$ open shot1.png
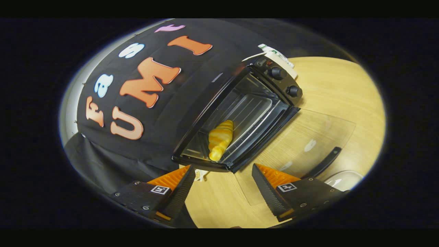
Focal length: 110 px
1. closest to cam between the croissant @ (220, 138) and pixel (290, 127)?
pixel (290, 127)
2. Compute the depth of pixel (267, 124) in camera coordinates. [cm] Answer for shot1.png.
about 26.2 centimetres
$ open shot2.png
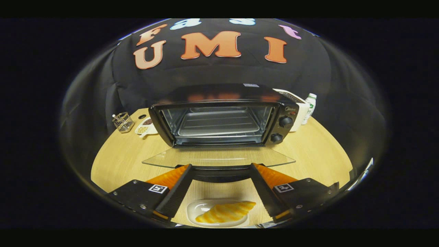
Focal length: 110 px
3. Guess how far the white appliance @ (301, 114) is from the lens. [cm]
about 35.4 centimetres
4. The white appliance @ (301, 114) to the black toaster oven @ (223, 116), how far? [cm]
about 30.5 centimetres
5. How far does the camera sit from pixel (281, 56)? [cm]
about 50.2 centimetres
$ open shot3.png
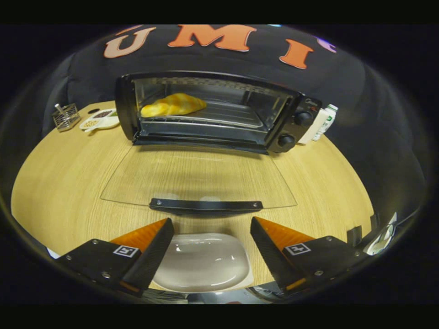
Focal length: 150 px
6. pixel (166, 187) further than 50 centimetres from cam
nope
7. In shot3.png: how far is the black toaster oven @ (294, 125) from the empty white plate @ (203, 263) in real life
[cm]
about 30.9 centimetres
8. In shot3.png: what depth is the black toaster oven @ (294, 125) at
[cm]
about 26.3 centimetres
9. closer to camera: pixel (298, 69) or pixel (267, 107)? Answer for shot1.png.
pixel (267, 107)
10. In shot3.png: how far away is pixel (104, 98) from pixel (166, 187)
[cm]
about 80.7 centimetres
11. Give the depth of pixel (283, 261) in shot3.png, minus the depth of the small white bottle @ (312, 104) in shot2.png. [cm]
-32.9 centimetres
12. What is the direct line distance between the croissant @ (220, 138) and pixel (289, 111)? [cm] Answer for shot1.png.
about 19.9 centimetres
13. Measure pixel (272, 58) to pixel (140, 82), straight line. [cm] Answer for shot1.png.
about 69.3 centimetres
